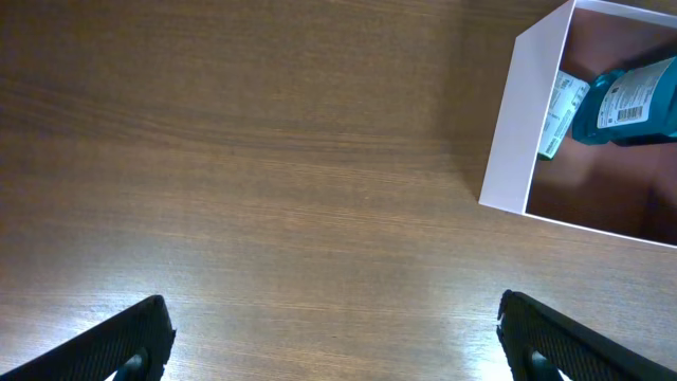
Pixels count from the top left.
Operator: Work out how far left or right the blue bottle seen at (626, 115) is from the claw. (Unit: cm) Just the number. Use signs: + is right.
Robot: +26.2
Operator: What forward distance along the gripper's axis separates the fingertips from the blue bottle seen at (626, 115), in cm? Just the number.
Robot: 23.9
